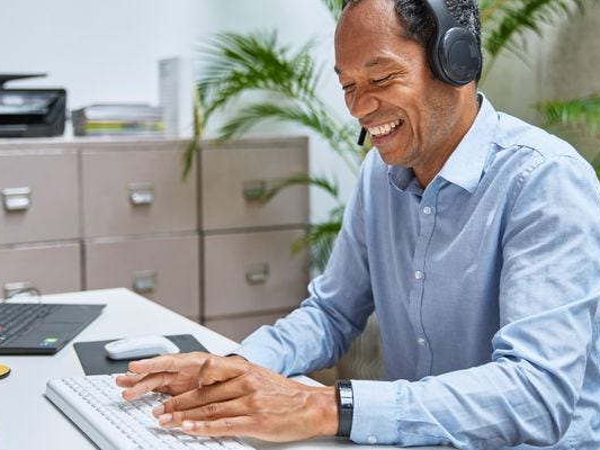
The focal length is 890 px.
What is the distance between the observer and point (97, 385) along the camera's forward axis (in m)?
1.21

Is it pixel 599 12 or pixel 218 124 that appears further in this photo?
pixel 218 124

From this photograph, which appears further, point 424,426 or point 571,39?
point 571,39

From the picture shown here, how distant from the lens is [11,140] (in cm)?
285

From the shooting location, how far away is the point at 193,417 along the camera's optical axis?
1.04 meters

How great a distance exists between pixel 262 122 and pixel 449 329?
2.53 metres

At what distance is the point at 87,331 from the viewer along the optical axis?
1.66m

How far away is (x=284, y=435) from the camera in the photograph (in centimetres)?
102

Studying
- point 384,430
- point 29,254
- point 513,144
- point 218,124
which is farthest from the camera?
point 218,124

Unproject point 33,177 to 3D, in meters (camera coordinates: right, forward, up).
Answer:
(-0.86, 2.88, 0.15)

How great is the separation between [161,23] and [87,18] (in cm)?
30

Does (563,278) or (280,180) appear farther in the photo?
(280,180)

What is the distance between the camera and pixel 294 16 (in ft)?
12.6

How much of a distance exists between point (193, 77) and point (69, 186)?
0.71 meters

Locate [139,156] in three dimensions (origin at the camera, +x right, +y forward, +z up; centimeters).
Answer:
(-56, 307, 23)

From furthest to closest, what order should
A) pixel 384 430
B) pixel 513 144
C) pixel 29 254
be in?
1. pixel 29 254
2. pixel 513 144
3. pixel 384 430

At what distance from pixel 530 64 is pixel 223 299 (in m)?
1.40

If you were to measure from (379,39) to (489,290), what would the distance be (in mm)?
403

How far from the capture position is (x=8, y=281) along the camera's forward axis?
9.40 feet

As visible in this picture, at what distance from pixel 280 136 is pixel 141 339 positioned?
6.53ft

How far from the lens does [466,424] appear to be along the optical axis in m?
1.06

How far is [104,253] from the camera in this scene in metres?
3.04

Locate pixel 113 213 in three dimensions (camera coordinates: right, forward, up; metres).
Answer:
(-0.64, 3.04, 0.04)
